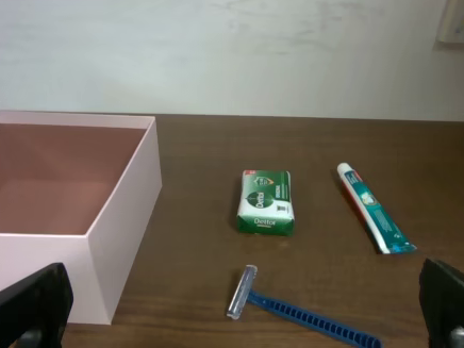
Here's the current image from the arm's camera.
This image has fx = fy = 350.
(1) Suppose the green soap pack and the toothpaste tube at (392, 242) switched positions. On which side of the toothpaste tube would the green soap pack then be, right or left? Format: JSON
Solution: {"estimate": "right"}
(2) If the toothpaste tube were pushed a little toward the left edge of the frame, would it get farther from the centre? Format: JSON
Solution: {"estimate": "no"}
